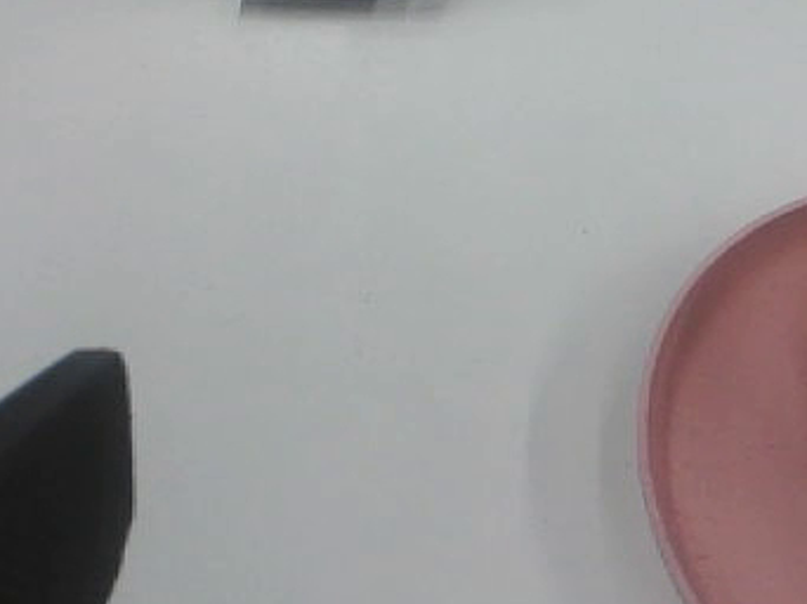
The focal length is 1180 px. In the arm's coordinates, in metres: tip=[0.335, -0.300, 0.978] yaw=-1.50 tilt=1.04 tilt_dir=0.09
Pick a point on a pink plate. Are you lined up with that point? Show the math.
Pink plate: at (758, 425)
Spot straight below the gripper: below the image
Error right in the image: about 0.078 m
Error up in the image: about 0.110 m
Image right, in the arm's axes = (cos(yaw), sin(yaw)) = (cos(-1.50), sin(-1.50)) = (0.071, -0.997)
Image up, in the arm's axes = (-sin(yaw), cos(yaw)) = (0.997, 0.071)
Move = error right * image right + error up * image up = 0.078 * (0.071, -0.997) + 0.110 * (0.997, 0.071) = (0.115, -0.070) m
New position = tip + move = (0.335, -0.300) + (0.115, -0.070) = (0.450, -0.370) m
Length of the move = sqrt(0.115^2 + (-0.070)^2) = 0.135 m
Lined up (within 0.02 m)? 0.135 >= 0.02, so no
